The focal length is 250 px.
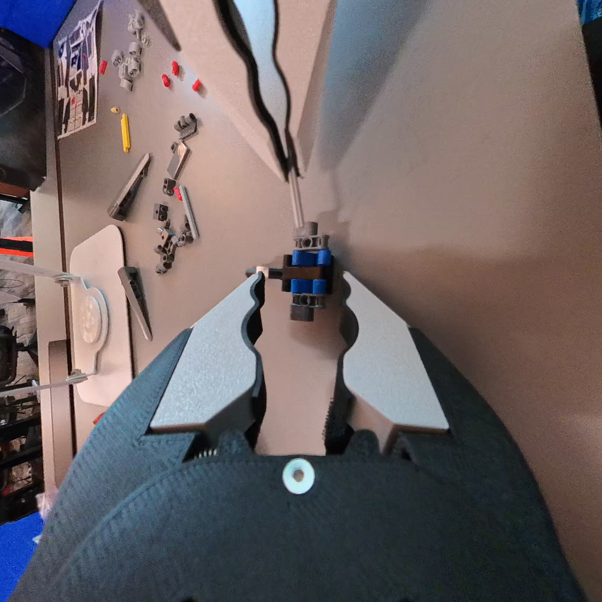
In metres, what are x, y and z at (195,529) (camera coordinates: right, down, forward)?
(-0.018, 0.039, 0.043)

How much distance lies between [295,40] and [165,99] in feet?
0.776

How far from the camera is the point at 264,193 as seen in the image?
0.621ft

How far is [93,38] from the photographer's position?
1.095 feet

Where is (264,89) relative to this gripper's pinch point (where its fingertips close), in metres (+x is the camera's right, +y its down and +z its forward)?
(-0.027, -0.140, 0.035)

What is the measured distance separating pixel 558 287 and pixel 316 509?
12.8cm

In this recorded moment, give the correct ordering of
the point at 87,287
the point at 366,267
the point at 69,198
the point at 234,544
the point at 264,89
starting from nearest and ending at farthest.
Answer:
the point at 234,544 → the point at 366,267 → the point at 264,89 → the point at 87,287 → the point at 69,198

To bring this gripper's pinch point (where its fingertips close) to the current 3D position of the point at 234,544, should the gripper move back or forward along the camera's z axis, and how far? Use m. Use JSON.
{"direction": "back", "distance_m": 0.111}

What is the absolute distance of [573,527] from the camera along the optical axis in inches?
4.06

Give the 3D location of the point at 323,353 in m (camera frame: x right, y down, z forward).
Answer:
(0.015, 0.034, 0.164)

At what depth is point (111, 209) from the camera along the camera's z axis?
0.951 feet

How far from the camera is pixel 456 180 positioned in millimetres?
124

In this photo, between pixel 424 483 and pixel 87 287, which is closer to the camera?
pixel 424 483

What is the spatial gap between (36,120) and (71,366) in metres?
0.438

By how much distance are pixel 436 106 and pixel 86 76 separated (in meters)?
0.484

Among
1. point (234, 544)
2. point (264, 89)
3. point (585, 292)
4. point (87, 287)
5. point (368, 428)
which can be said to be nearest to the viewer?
point (234, 544)

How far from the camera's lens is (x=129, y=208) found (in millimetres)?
297

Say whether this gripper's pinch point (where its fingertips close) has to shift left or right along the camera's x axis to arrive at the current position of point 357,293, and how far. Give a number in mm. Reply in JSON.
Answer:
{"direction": "right", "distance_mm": 25}

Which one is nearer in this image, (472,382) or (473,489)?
(473,489)

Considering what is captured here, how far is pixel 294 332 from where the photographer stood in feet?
0.576

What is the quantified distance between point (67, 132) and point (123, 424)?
552 millimetres

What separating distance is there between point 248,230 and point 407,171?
0.117 metres

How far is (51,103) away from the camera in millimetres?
441

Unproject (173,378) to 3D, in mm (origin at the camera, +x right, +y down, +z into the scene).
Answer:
(-37, 23, 73)

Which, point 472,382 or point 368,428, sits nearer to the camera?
point 368,428

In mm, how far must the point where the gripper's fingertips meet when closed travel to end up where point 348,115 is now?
102

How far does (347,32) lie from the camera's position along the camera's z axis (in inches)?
6.03
